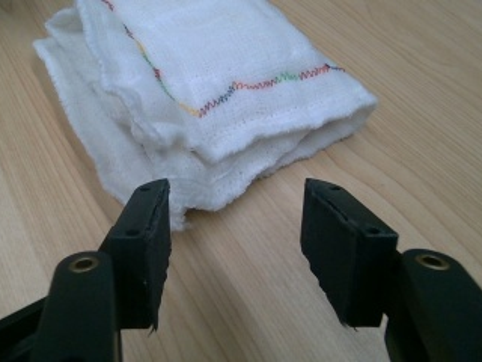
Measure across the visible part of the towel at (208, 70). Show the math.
Actual span ≈ 12.3 cm
Endpoints: (83, 141), (289, 25)
Span in the image = √((289 - 83)² + (141 - 25)²) = 236 px
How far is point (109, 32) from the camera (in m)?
0.158
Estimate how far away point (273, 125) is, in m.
0.151
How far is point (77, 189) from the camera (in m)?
0.154
